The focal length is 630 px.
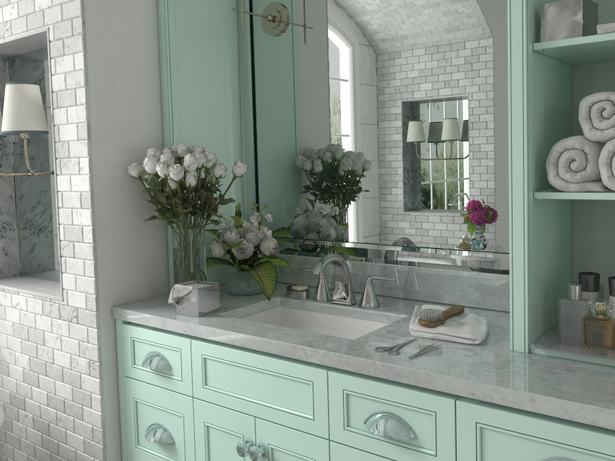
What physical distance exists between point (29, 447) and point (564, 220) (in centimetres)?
248

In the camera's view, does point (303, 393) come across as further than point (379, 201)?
No

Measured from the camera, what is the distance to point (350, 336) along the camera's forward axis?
2.39 m

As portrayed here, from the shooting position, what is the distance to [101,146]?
7.95ft

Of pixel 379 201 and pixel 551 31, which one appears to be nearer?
pixel 551 31

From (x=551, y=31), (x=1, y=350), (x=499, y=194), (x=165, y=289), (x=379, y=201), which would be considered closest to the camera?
(x=551, y=31)

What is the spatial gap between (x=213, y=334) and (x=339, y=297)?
1.78ft

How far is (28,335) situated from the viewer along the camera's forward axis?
2.80 m

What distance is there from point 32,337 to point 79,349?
364mm

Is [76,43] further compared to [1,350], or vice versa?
[1,350]

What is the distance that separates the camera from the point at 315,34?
8.65 feet

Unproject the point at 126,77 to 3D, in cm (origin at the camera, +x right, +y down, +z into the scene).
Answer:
(-73, -62, 249)

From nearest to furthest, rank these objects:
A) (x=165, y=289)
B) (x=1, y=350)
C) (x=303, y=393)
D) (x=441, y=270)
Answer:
(x=303, y=393)
(x=441, y=270)
(x=165, y=289)
(x=1, y=350)

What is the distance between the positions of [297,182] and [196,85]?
0.61m

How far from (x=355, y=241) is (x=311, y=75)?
741 millimetres

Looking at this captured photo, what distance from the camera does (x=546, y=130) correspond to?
1.84 m

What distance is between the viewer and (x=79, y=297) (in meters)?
2.51

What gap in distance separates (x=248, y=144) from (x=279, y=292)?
0.72 meters

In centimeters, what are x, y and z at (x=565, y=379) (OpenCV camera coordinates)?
(64, 37, 157)

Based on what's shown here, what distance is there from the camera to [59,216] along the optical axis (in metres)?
2.55

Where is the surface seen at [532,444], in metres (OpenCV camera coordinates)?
(0.53, 0.51, 1.51)

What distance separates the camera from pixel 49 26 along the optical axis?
246 cm

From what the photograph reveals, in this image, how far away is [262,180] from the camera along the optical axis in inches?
115
